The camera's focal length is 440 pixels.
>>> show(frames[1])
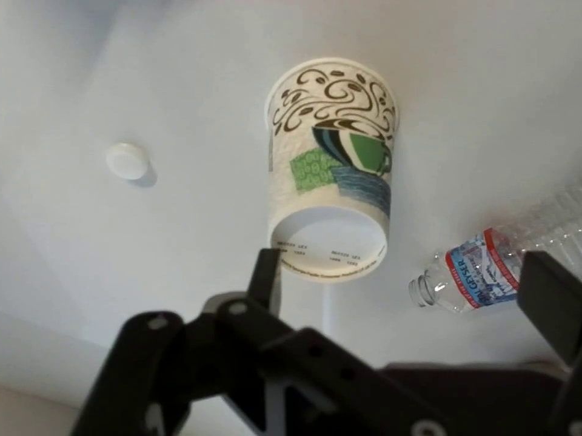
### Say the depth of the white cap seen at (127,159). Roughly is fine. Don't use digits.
Three hundred thirty-two millimetres.

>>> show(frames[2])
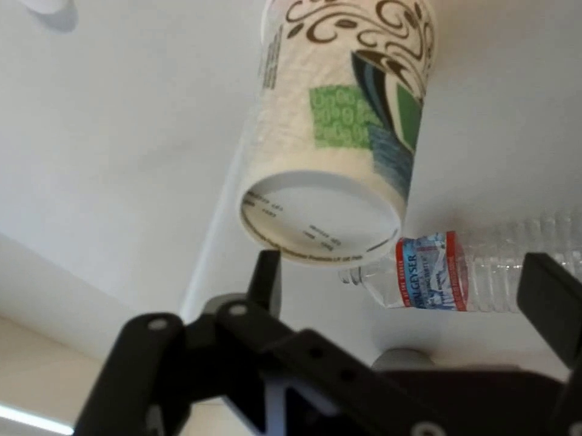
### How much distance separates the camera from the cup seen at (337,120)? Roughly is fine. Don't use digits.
One hundred forty-four millimetres.

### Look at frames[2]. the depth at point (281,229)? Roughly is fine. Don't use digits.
One hundred seventy-five millimetres.

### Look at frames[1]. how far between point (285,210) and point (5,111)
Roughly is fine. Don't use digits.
Two hundred thirty-one millimetres.

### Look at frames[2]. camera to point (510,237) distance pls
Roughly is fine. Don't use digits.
Three hundred five millimetres.

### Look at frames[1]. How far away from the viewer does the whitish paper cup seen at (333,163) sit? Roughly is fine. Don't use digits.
Two hundred thirteen millimetres.

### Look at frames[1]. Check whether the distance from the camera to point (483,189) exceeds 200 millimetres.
Yep.

